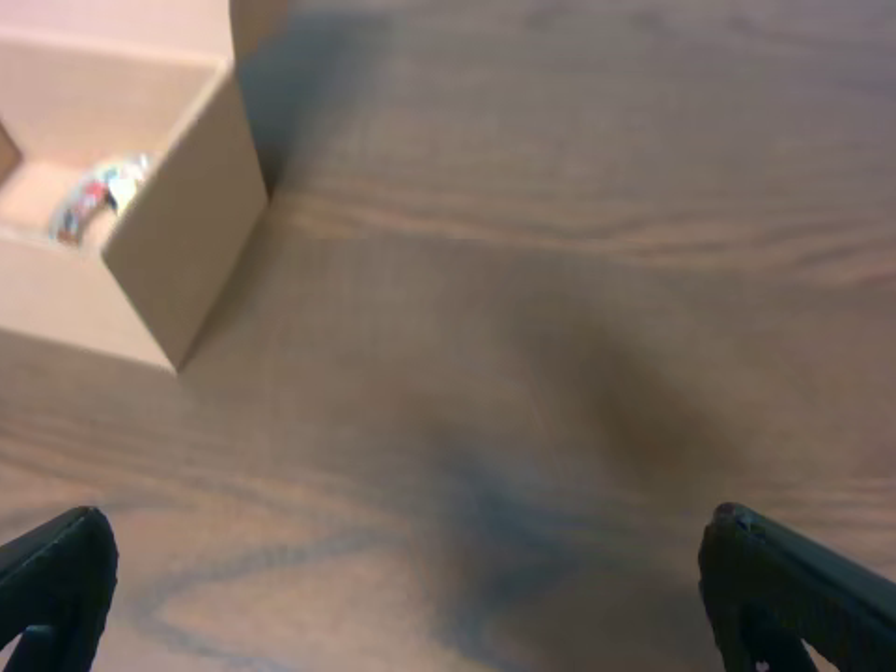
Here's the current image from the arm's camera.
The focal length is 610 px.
how much sideways and how much vertical for the gripper to target the box located at (23, 90)
[meters]

Roughly 0.234 m to the left and 0.054 m up.

The box located at (23, 90): how far in front of the fingers, along the direction the hand points? [meters]

Close to 0.323 m.

